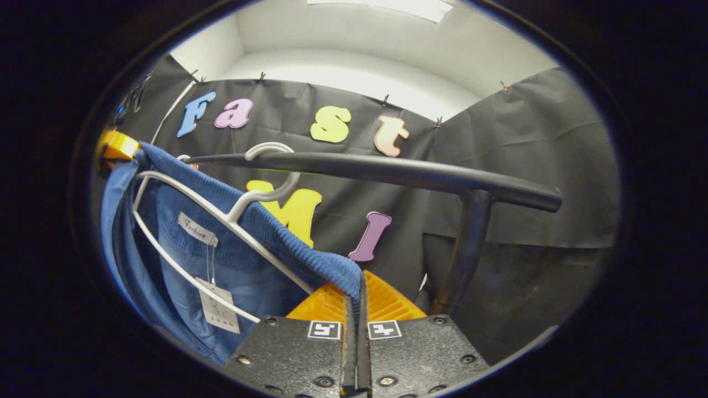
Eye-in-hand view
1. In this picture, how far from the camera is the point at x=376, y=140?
33.2 inches
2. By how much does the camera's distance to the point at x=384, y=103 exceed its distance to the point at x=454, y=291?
32.1 inches
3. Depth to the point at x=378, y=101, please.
35.4 inches
